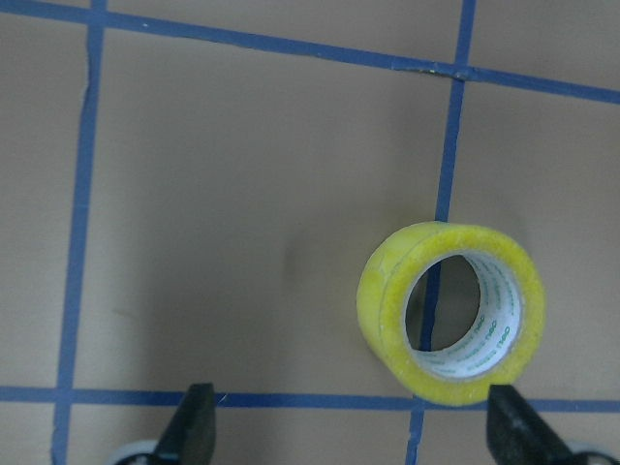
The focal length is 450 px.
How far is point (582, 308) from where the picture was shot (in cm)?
34.5

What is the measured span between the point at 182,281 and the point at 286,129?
123 millimetres

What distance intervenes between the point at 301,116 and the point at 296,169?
0.035 m

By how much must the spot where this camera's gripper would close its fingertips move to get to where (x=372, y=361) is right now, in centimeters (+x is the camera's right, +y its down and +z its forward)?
(3.0, 3.4, 16.1)

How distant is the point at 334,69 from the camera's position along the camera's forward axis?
0.304 m

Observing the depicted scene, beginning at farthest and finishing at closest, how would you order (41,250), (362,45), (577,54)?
(577,54) → (362,45) → (41,250)

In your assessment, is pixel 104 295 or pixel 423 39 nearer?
pixel 104 295

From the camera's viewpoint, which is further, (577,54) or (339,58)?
(577,54)

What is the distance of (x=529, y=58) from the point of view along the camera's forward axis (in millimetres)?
325

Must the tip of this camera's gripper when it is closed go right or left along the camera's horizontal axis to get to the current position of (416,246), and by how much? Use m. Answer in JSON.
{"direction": "right", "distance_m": 0.050}

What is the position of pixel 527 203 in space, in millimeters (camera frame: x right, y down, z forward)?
(159, -23, 333)

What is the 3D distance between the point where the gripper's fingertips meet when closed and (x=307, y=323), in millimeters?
153

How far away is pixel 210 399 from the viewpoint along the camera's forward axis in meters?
0.140

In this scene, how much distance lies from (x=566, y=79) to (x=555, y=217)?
102 mm

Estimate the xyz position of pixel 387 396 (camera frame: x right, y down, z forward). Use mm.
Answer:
(54, 117, 324)

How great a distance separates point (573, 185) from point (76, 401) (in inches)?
15.01

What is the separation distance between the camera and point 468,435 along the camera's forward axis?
337mm

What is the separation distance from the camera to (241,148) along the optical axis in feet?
0.977

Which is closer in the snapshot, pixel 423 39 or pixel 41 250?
pixel 41 250

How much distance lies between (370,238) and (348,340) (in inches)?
2.90

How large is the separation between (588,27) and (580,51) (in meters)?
0.019

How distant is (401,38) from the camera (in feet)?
1.018

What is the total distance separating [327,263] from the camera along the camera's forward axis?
0.312m

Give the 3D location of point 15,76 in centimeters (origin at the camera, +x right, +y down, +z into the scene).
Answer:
(-18.2, -9.7, 27.4)

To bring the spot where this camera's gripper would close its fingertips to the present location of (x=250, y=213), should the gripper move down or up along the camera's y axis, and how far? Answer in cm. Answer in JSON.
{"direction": "up", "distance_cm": 7.1}

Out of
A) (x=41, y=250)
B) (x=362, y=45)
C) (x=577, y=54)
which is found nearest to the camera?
(x=41, y=250)

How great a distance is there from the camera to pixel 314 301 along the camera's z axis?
0.312 meters
